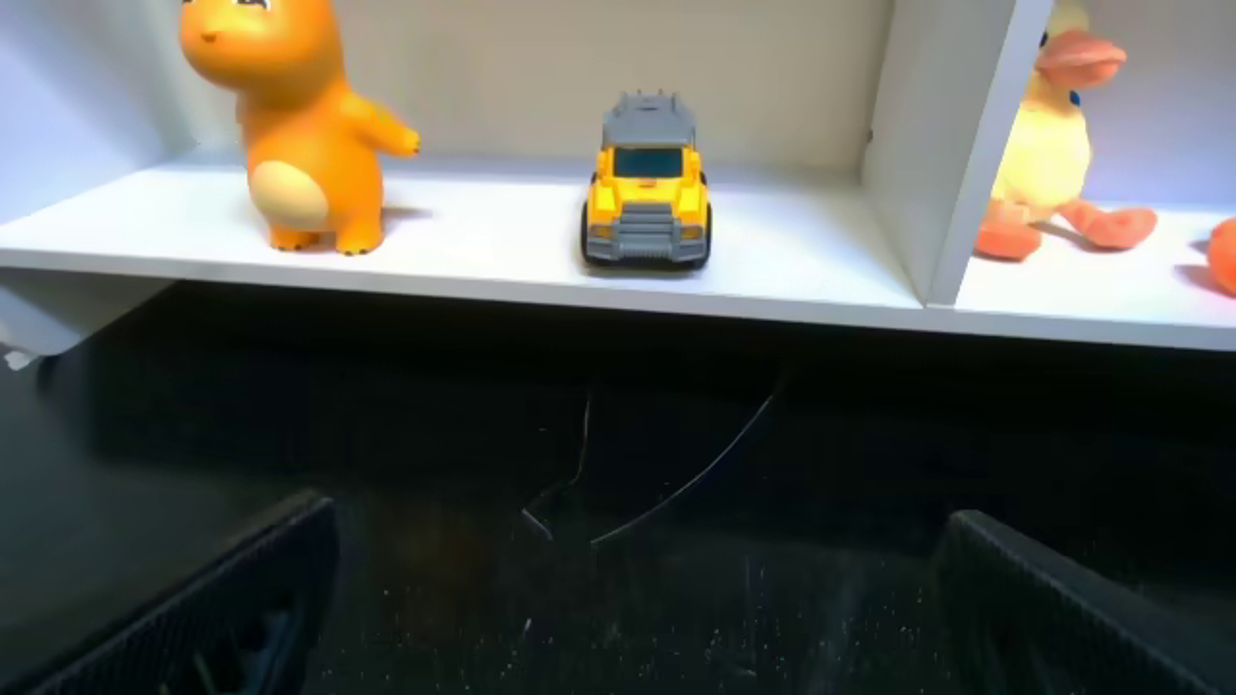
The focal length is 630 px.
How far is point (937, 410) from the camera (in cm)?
35.7
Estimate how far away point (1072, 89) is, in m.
0.317
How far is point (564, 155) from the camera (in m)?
0.469
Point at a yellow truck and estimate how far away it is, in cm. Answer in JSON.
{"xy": [647, 174], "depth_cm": 28.7}
